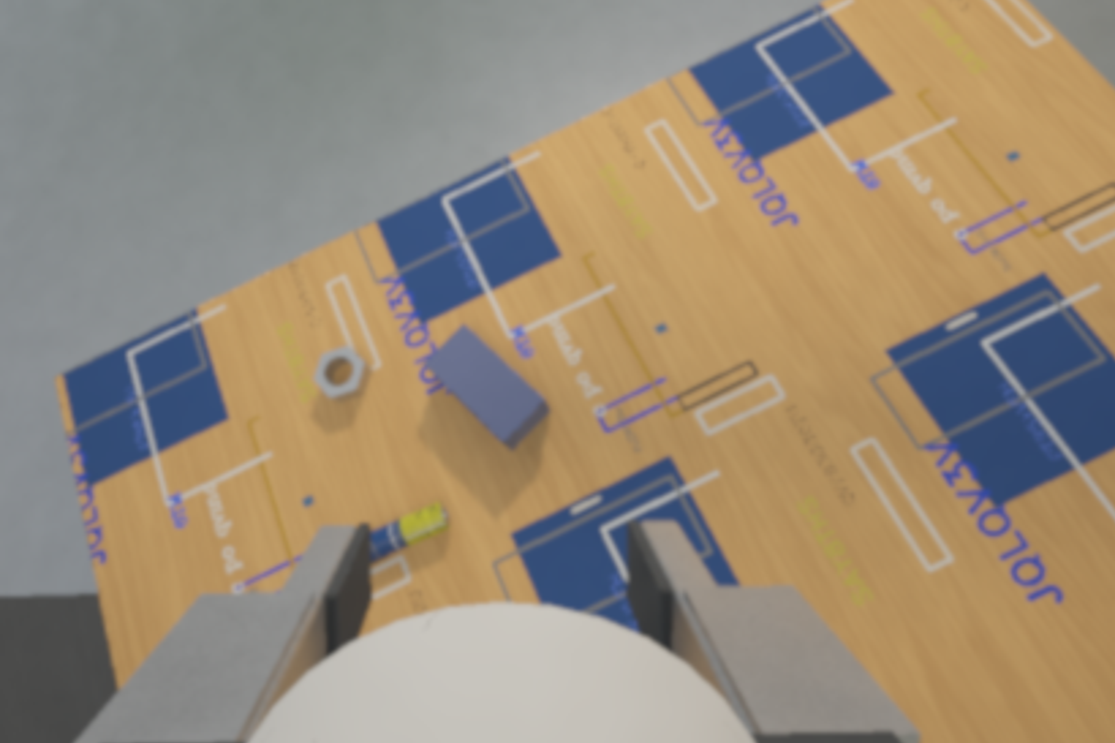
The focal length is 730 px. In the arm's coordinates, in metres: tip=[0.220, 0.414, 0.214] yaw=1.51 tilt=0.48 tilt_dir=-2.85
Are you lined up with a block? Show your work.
Block: at (488, 387)
Where the gripper would land: (577, 569)
Error right in the picture ≈ -0.039 m
Error up in the picture ≈ 0.087 m
Picture right, in the arm's axes = (cos(yaw), sin(yaw)) = (cos(1.51), sin(1.51)) = (0.061, 0.998)
Picture up, in the arm's axes = (-sin(yaw), cos(yaw)) = (-0.998, 0.061)
Move = error right * picture right + error up * picture up = -0.039 * (0.061, 0.998) + 0.087 * (-0.998, 0.061) = (-0.089, -0.034) m
New position = tip + move = (0.220, 0.414) + (-0.089, -0.034) = (0.131, 0.380) m
Distance to move = sqrt((-0.089)^2 + (-0.034)^2) = 0.095 m
Lined up (within 0.02 m)? 0.095 >= 0.02, so no
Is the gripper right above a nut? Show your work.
Nut: at (330, 371)
Where the gripper would land: (577, 569)
Error right in the picture ≈ -0.132 m
Error up in the picture ≈ 0.106 m
Picture right, in the arm's axes = (cos(yaw), sin(yaw)) = (cos(1.51), sin(1.51)) = (0.061, 0.998)
Picture up, in the arm's axes = (-sin(yaw), cos(yaw)) = (-0.998, 0.061)
Move = error right * picture right + error up * picture up = -0.132 * (0.061, 0.998) + 0.106 * (-0.998, 0.061) = (-0.114, -0.125) m
New position = tip + move = (0.220, 0.414) + (-0.114, -0.125) = (0.106, 0.289) m
Distance to move = sqrt((-0.114)^2 + (-0.125)^2) = 0.169 m
Lined up (within 0.02 m)? 0.169 >= 0.02, so no
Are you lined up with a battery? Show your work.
Battery: at (409, 532)
Where the gripper would land: (577, 569)
Error right in the picture ≈ -0.081 m
Error up in the picture ≈ 0.019 m
Picture right, in the arm's axes = (cos(yaw), sin(yaw)) = (cos(1.51), sin(1.51)) = (0.061, 0.998)
Picture up, in the arm's axes = (-sin(yaw), cos(yaw)) = (-0.998, 0.061)
Move = error right * picture right + error up * picture up = -0.081 * (0.061, 0.998) + 0.019 * (-0.998, 0.061) = (-0.024, -0.080) m
New position = tip + move = (0.220, 0.414) + (-0.024, -0.080) = (0.196, 0.334) m
Distance to move = sqrt((-0.024)^2 + (-0.080)^2) = 0.084 m
Lined up (within 0.02 m)? 0.084 >= 0.02, so no
